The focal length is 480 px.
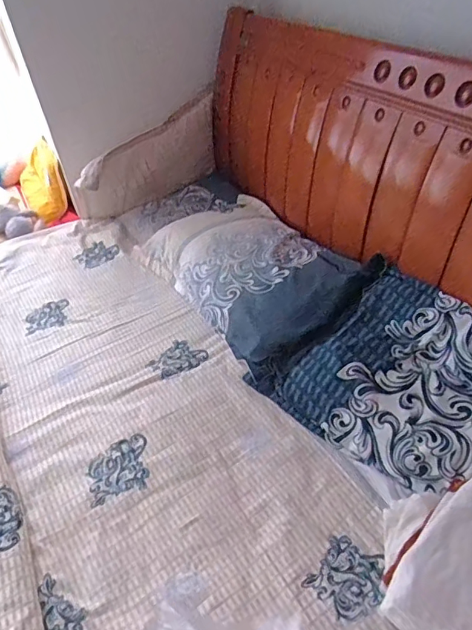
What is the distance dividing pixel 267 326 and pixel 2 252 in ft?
3.573

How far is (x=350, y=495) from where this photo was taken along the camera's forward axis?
93.0cm

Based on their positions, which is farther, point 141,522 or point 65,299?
point 65,299

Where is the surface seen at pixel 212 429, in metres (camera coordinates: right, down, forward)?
(-0.052, 0.255, 1.064)

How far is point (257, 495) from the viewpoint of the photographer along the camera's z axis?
94.9 cm

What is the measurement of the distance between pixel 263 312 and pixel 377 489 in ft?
1.585

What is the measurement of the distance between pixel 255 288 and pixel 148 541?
659 millimetres

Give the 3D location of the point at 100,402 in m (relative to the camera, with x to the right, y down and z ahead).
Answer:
(-0.326, 0.211, 1.144)

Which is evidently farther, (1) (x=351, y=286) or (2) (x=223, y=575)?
(1) (x=351, y=286)

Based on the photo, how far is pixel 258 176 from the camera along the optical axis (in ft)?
5.507

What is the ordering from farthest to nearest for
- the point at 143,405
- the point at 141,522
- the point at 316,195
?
the point at 316,195
the point at 143,405
the point at 141,522

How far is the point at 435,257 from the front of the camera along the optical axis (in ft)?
4.151

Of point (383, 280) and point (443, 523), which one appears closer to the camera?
point (443, 523)

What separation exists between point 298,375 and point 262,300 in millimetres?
235

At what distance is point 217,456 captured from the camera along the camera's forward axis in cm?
102.0

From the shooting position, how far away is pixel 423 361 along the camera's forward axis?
104.5 centimetres

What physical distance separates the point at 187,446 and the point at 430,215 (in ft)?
2.687

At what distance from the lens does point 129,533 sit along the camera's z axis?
901 millimetres

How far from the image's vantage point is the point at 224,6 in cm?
168.7

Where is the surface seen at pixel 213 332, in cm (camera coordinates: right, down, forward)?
(-6.0, 4.7, 128.6)

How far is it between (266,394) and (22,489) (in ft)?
1.830

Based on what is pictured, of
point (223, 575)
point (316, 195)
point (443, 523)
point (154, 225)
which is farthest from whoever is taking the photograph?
point (154, 225)

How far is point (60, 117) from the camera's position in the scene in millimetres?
1579
